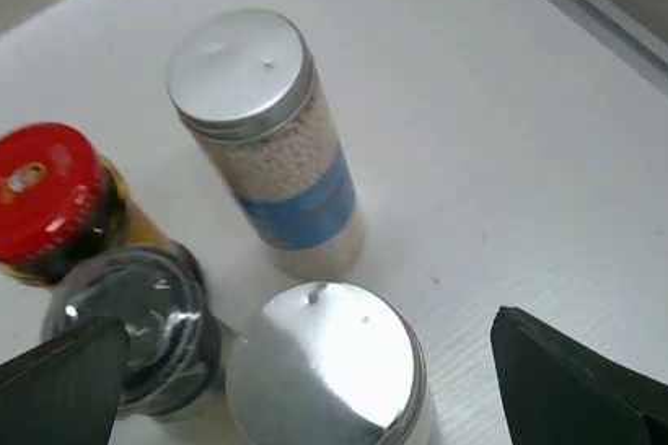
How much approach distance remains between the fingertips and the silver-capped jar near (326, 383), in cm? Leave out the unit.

0.6

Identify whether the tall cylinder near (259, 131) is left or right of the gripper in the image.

left

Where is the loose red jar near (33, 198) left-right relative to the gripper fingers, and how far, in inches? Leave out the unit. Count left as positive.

+4.5

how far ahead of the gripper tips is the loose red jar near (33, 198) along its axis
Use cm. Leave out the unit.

10.0

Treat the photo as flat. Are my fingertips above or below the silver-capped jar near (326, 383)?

Above

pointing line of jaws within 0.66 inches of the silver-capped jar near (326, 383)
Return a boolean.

False

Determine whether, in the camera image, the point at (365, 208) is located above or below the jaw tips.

Above

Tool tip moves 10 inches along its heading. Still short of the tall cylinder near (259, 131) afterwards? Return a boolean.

False

